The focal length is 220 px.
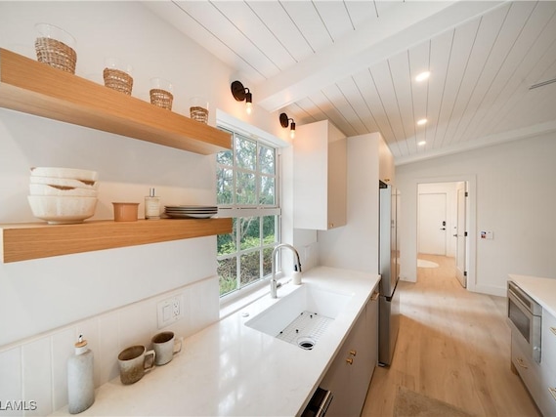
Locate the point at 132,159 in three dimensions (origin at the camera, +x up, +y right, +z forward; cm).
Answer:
(20, -59, 91)

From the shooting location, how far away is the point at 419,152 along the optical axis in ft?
13.6

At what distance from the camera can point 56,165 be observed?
0.73 metres

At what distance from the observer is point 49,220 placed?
574 mm

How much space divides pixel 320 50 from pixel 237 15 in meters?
0.51

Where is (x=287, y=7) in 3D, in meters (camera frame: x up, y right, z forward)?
(0.90, 0.04, 0.99)

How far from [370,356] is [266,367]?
139 cm

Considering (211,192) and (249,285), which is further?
(249,285)

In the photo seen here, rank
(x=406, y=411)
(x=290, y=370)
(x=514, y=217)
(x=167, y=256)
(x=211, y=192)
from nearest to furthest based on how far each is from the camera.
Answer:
(x=290, y=370)
(x=167, y=256)
(x=211, y=192)
(x=406, y=411)
(x=514, y=217)

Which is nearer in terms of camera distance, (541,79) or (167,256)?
(167,256)

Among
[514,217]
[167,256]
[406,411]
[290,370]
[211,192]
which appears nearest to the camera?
[290,370]

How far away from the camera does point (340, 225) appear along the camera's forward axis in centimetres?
207

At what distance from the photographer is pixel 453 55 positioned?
1.41 meters

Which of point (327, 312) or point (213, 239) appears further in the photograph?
point (327, 312)

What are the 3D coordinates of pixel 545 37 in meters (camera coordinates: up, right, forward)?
(1.09, 1.70, 1.38)

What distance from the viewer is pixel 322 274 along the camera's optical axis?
2133 millimetres

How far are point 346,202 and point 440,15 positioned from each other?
4.81 ft

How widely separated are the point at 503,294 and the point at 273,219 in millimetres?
4444

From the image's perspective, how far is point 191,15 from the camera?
0.99 m

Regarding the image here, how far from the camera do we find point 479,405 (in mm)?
1704

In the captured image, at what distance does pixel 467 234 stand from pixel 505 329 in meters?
1.78

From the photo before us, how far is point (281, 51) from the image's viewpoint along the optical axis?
1.26m

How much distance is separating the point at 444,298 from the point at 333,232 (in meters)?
2.87
